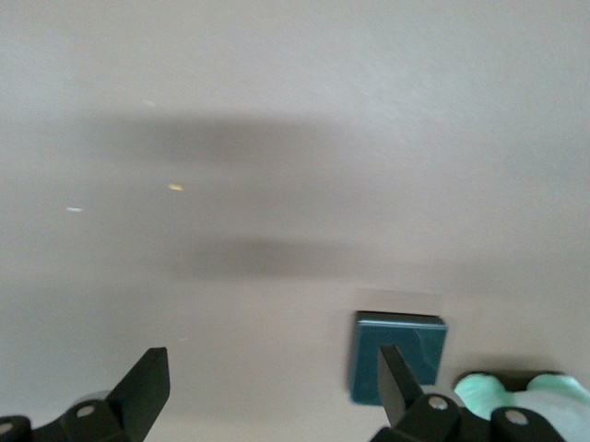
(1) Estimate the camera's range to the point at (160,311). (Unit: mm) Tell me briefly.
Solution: The estimated depth of the point at (160,311) from the camera is 299 millimeters.
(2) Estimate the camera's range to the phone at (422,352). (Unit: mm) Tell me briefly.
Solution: The estimated depth of the phone at (422,352) from the camera is 289 millimeters.
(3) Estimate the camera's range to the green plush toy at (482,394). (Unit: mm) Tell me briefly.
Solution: The estimated depth of the green plush toy at (482,394) from the camera is 283 millimeters.
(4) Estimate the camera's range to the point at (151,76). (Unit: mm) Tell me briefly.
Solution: The estimated depth of the point at (151,76) from the camera is 246 millimeters.
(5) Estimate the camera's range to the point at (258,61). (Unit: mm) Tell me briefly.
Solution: The estimated depth of the point at (258,61) from the camera is 241 millimeters.
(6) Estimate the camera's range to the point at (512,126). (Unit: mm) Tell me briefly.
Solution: The estimated depth of the point at (512,126) from the camera is 248 millimeters.
